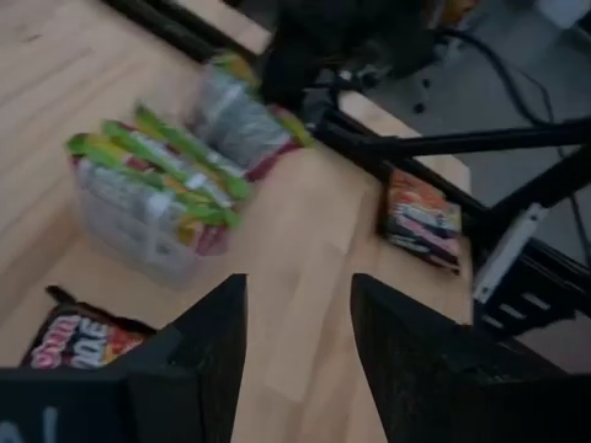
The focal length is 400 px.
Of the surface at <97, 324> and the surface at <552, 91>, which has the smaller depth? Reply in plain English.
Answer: Weighing the surface at <97, 324> against the surface at <552, 91> for camera distance, the nearer is the surface at <97, 324>.
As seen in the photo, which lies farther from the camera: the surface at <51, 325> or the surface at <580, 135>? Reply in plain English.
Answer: Out of the surface at <51, 325> and the surface at <580, 135>, the one further from the camera is the surface at <580, 135>.
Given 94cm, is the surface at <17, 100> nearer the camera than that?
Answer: Yes.
